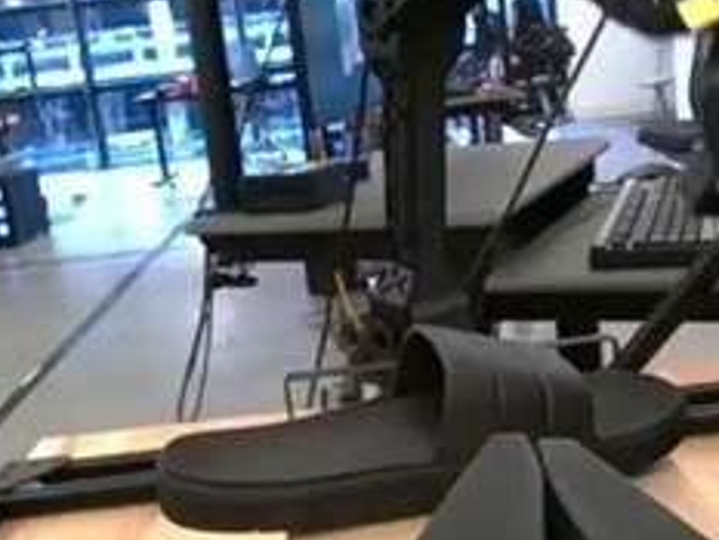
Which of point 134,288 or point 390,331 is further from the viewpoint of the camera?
point 134,288

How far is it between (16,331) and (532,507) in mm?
4649

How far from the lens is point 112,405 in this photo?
3.442 metres

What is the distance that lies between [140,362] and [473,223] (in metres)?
2.827

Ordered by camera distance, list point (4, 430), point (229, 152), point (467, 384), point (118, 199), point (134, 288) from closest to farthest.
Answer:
point (467, 384) < point (229, 152) < point (4, 430) < point (134, 288) < point (118, 199)

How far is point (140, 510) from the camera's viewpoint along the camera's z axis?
86.0cm

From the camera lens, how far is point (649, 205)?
52.79 inches

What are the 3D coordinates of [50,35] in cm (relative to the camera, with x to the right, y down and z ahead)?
(-161.7, -123.5, 544.5)

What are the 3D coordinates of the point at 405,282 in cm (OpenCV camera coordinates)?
(3.9, 1.0, 82.8)

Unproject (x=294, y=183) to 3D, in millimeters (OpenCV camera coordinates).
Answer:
(-84, -115, 1351)

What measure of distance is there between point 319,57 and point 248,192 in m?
0.231

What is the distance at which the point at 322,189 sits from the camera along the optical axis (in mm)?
1350

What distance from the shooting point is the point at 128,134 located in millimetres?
5554

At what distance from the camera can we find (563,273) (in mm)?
1159

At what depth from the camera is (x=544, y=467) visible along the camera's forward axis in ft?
0.307

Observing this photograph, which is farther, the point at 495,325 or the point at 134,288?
the point at 134,288

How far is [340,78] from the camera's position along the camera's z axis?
4.285 feet

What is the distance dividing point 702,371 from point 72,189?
5.061 m

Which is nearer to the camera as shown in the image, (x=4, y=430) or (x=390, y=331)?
(x=390, y=331)

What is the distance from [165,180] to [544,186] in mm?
4420

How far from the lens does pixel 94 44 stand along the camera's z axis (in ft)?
17.909

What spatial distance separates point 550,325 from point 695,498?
0.451 metres

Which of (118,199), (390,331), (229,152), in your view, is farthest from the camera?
(118,199)
